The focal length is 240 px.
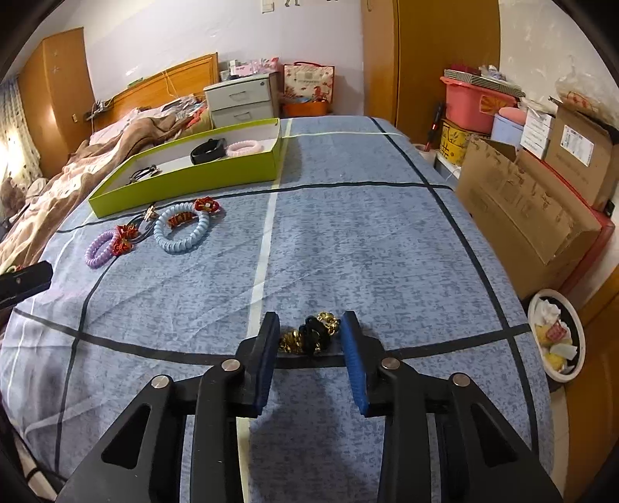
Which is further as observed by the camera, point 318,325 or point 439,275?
point 439,275

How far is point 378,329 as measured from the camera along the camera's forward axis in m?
0.120

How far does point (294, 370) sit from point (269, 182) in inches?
7.43

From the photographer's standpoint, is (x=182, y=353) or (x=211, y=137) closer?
(x=182, y=353)

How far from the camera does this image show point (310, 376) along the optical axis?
10.6 centimetres

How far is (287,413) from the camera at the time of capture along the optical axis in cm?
9.3

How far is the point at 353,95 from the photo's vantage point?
1.448m

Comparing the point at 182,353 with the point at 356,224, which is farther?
the point at 356,224

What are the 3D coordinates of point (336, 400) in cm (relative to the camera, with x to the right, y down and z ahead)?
(1.3, 6.5, 9.6)

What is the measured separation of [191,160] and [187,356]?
276 mm

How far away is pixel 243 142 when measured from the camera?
1.027 feet

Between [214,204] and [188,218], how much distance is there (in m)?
0.030

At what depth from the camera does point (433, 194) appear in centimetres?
20.3

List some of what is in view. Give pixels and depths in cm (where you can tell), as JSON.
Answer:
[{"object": "waste bin", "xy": [557, 337]}, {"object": "blue checked cloth", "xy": [348, 240], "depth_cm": 16.8}]

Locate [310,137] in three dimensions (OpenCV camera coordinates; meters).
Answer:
(0.003, -0.183, 0.324)

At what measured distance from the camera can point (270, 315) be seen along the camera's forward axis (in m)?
0.112

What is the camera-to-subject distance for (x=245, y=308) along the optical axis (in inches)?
5.33

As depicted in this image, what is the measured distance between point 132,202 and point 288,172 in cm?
19.8
